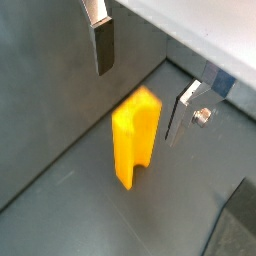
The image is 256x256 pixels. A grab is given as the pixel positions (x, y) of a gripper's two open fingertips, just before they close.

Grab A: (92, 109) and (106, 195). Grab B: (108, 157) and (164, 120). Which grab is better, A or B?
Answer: B

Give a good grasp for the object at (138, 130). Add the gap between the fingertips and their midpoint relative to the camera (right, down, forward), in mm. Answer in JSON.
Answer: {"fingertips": [[107, 138], [160, 123]], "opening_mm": 66, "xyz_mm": [11, 2, 184]}

